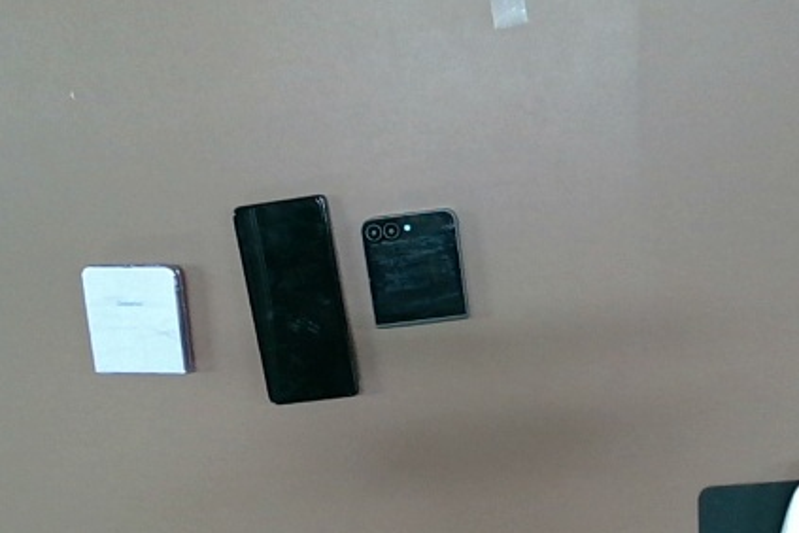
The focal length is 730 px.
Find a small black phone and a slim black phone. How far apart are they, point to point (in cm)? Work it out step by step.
Small black phone: pixel (412, 248), depth: about 55.8 cm
Slim black phone: pixel (286, 242), depth: about 55.3 cm
Gap across the image: about 9.5 cm
Depth gap = 55.8 - 55.3 = 0.5 cm
Total distance = sqrt(gap across the image^2 + depth gap^2) = sqrt(9.5^2 + 0.5^2) = 9.5 cm
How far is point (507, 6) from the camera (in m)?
0.52
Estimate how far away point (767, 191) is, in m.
0.54
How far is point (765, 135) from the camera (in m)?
0.53
